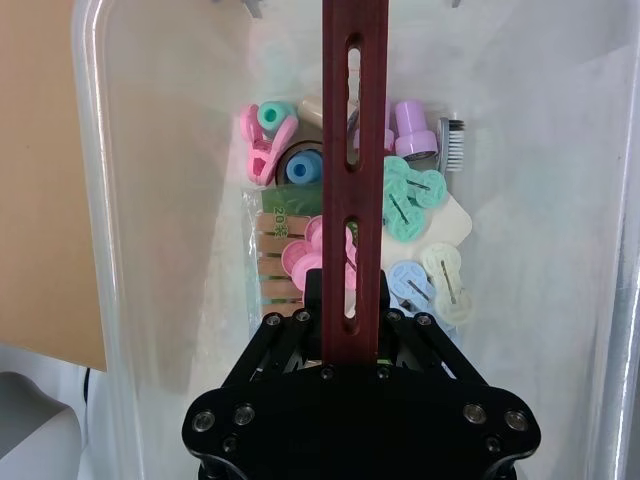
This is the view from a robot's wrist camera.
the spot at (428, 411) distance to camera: 0.11 metres
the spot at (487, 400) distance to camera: 0.11 metres
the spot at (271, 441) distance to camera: 0.10 metres
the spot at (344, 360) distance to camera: 0.14 metres
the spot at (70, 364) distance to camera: 0.50 metres
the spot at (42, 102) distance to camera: 0.31 metres
